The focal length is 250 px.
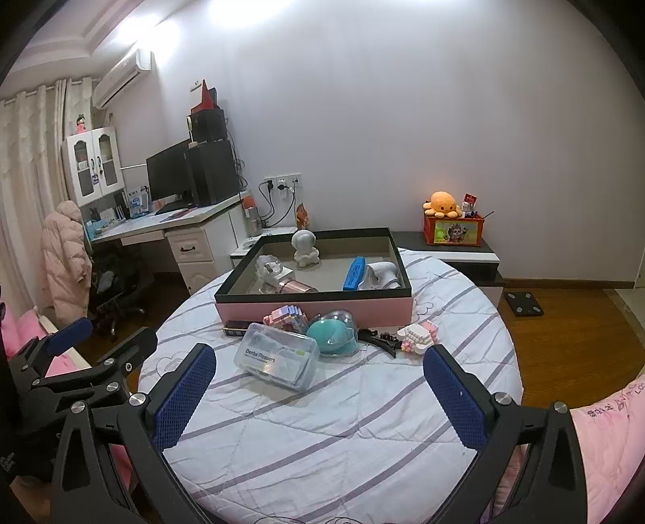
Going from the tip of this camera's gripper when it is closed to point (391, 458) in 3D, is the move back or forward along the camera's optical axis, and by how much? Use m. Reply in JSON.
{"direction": "forward", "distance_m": 0.040}

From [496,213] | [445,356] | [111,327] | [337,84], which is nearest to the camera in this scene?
[445,356]

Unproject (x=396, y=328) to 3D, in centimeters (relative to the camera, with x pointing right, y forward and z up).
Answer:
(10.8, 32.2, -7.1)

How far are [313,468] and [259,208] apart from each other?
63.01 inches

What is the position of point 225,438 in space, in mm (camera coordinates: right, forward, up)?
(-94, 203, -165)

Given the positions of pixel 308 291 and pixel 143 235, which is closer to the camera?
pixel 308 291

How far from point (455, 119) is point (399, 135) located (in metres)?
0.363

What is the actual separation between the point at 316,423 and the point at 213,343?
20.0cm

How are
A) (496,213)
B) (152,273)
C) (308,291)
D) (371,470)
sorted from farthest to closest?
(152,273)
(496,213)
(308,291)
(371,470)

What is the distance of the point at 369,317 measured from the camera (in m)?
0.325

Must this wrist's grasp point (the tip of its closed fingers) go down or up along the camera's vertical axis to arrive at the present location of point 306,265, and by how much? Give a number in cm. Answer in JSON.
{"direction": "up", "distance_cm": 5.8}

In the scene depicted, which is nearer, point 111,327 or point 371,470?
point 371,470

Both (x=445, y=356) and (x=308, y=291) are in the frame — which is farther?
(x=308, y=291)

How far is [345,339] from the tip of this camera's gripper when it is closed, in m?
0.168

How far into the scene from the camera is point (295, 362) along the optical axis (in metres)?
0.252

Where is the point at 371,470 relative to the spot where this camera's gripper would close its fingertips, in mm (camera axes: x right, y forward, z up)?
(46, 33, -130)

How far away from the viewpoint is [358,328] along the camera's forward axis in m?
0.335

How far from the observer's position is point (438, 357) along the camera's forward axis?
3.65 inches

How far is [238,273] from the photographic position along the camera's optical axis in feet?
1.392

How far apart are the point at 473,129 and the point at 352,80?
0.746m

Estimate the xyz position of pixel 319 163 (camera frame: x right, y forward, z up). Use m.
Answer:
(0.014, 1.374, 0.670)

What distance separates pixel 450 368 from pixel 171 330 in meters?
0.416

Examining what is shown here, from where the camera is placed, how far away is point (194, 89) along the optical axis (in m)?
1.037

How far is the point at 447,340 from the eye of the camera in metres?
0.281

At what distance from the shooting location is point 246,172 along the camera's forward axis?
4.915 feet

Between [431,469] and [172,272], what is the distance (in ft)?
8.436

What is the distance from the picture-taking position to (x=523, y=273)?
1332 mm
